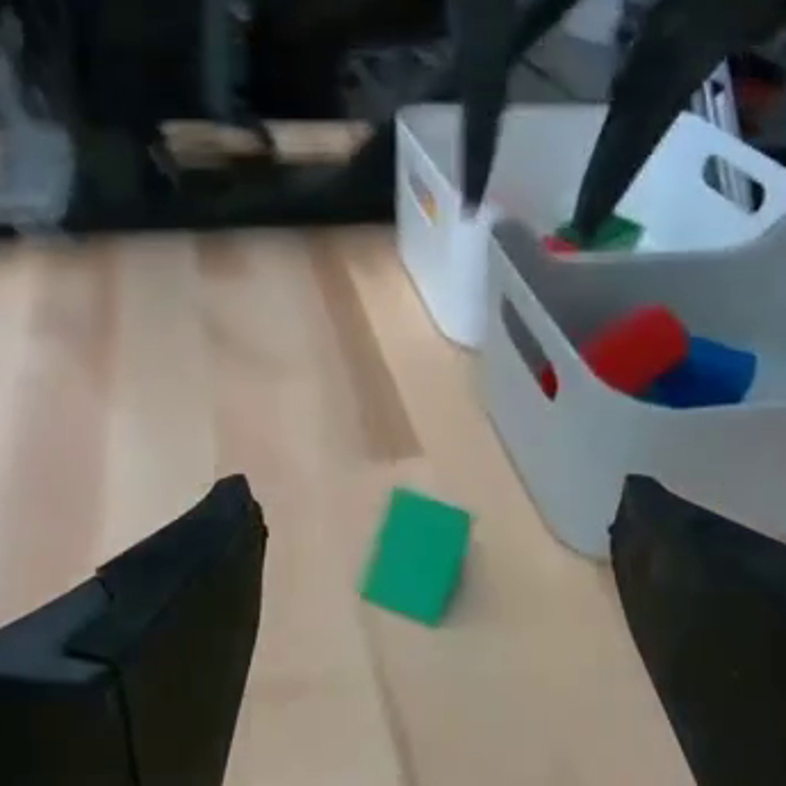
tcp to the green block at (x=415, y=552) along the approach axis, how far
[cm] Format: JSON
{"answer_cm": 12.5}

